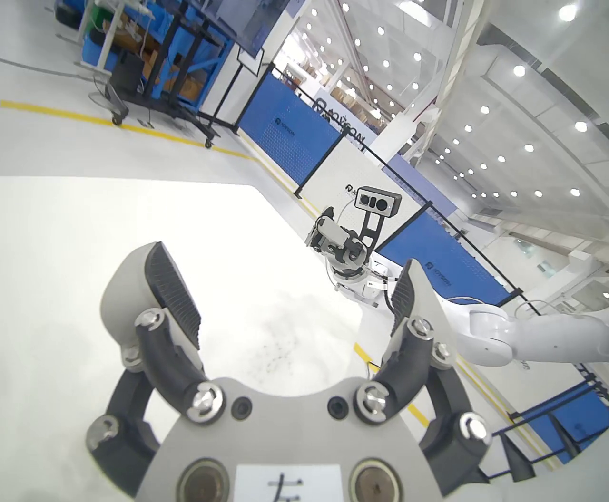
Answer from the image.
Compared with the spot at pixel column 428, row 215, is the spot at pixel column 407, row 271 closer to the camera? Yes.
Between the spot at pixel column 433, row 246 and the spot at pixel column 66, row 326, how far is it? Answer in feet. No need to be exact. Roughly 11 ft.
depth check: the spot at pixel column 100, row 240 vs the spot at pixel column 540, row 228, which is farther The spot at pixel column 540, row 228.
Compare the spot at pixel column 433, row 246 with the spot at pixel column 395, row 18: which one is closer to the camera? The spot at pixel column 433, row 246.
Is it more than 0.55 ft from the camera to the spot at pixel column 66, row 326? Yes.
Straight-line distance, the spot at pixel column 395, row 18 to the spot at pixel column 407, row 271? Answer in feet. No need to be exact. Roughly 19 ft.
